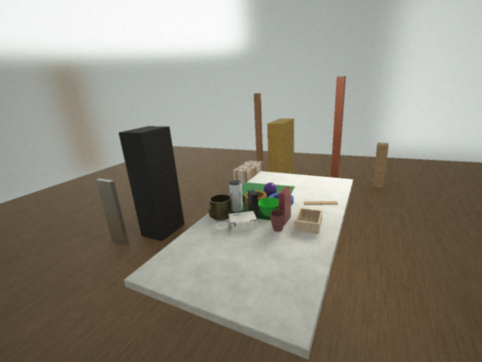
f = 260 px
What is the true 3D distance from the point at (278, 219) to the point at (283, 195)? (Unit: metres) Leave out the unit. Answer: 0.09
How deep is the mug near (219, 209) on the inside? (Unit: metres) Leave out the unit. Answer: 0.08
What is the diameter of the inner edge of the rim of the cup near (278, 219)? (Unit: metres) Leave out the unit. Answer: 0.05
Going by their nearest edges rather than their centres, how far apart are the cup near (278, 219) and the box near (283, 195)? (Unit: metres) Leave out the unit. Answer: 0.01
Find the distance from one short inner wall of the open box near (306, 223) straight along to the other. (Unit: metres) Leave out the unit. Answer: 0.10
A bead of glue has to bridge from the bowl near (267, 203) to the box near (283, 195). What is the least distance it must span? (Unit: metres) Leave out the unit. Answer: 0.02
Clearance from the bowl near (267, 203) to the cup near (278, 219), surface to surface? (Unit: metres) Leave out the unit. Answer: 0.06
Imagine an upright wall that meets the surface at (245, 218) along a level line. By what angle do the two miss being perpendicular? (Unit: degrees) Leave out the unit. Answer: 2
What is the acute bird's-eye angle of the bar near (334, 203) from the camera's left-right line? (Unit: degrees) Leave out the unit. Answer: 5
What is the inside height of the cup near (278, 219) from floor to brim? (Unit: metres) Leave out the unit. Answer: 0.07
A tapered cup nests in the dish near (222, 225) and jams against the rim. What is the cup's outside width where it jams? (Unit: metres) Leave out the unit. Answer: 0.05
